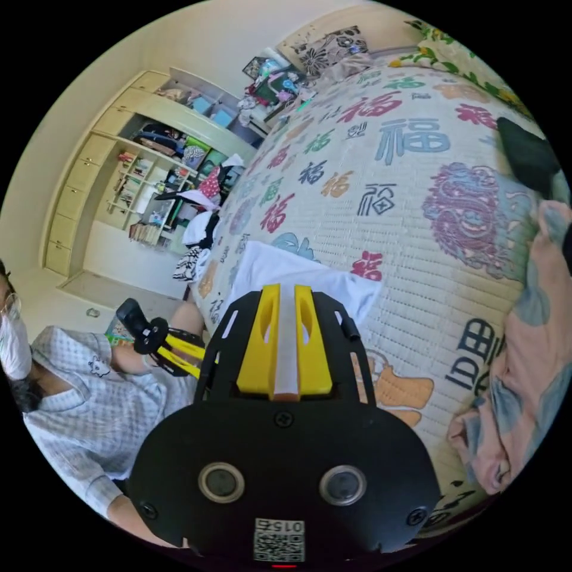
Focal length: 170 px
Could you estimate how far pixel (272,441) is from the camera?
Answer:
3.8 centimetres
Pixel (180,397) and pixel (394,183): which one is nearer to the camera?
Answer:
pixel (394,183)
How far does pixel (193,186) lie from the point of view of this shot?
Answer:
189.1 centimetres
